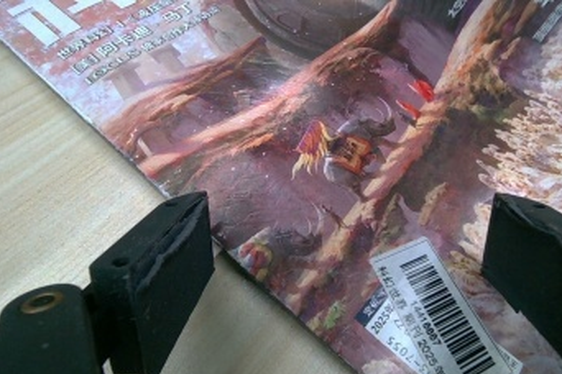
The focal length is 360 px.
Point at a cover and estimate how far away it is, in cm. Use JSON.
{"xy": [350, 115], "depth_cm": 12.5}
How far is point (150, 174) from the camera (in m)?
0.109
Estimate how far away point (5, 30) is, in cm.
13.8
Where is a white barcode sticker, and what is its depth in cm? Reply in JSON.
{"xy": [456, 346], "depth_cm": 9.1}
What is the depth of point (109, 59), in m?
0.132
